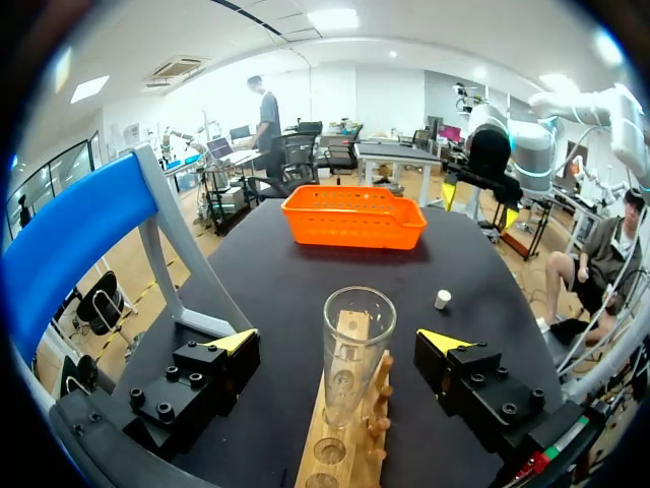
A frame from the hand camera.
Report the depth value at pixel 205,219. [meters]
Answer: 2.428
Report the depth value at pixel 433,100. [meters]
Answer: 3.698
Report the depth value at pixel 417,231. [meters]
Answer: 0.410
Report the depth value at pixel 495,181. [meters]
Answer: 0.263
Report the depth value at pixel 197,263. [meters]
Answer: 0.192
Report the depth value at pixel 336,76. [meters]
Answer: 3.659
